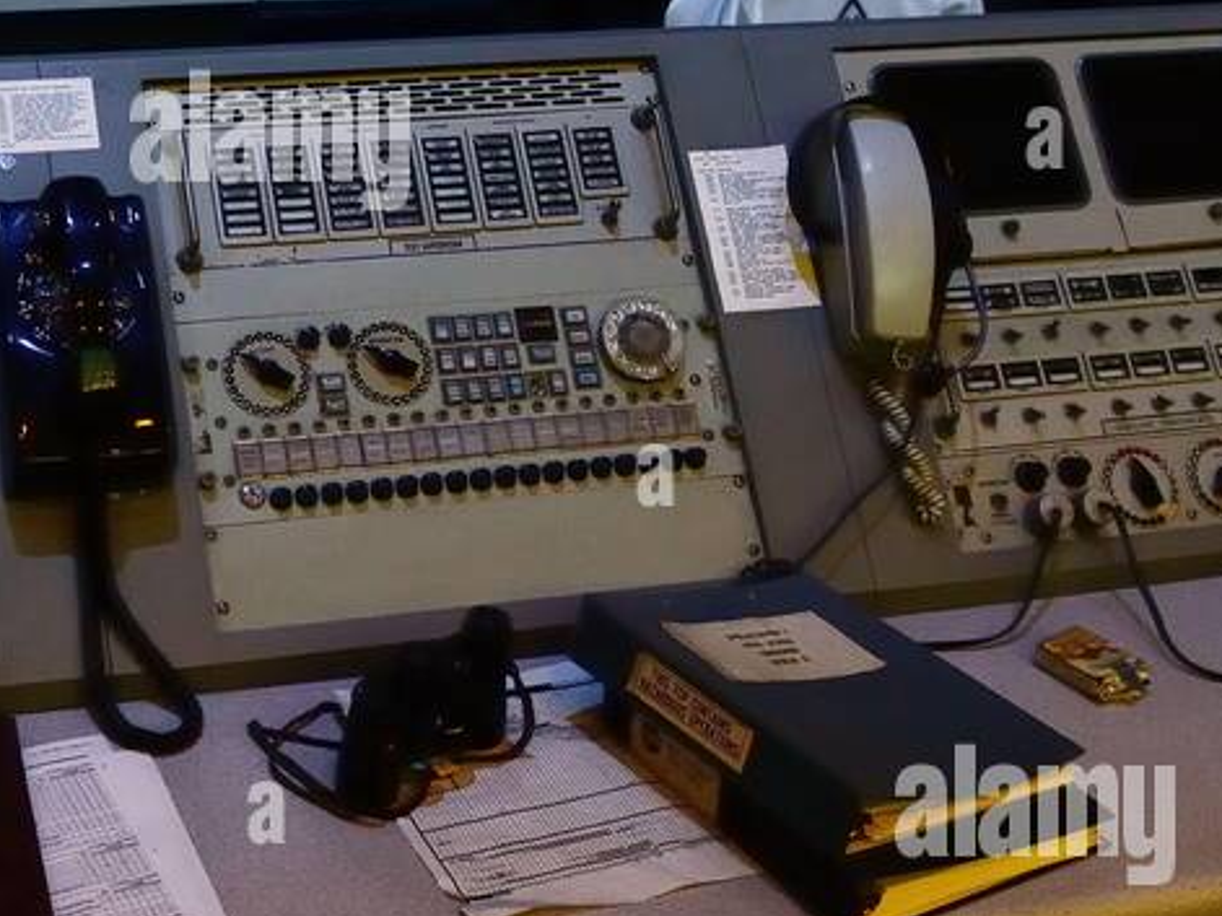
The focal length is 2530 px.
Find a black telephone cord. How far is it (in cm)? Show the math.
Position in the image: (125, 629)
Edges: (86, 458), (156, 753)
Size in pixels = √((156 - 86)² + (753 - 458)²) = 303 px
True size ≈ 19.1 cm
Distance = focal length · true size / size in pixels = 2530 · 19.1 / 303 = 159.5 cm
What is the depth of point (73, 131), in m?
1.729
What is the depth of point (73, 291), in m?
1.625
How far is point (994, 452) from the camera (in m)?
1.770
